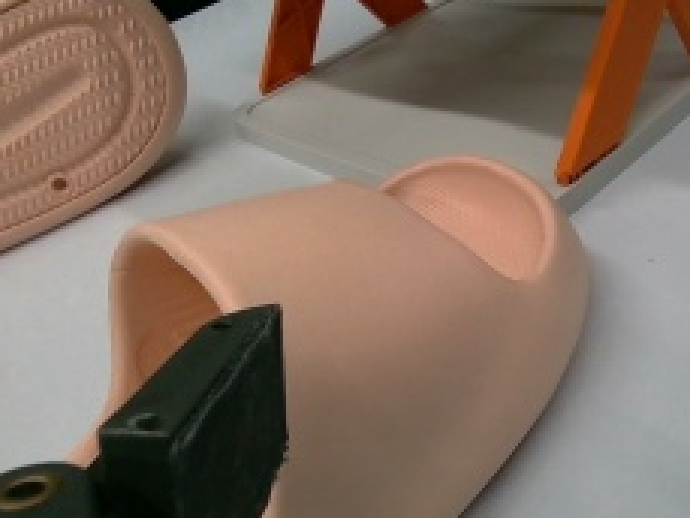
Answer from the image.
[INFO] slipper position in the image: (x=402, y=311)
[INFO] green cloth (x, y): No green cloth in this image.
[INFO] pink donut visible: No.
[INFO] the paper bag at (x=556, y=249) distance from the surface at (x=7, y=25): Can't see any paper bag.
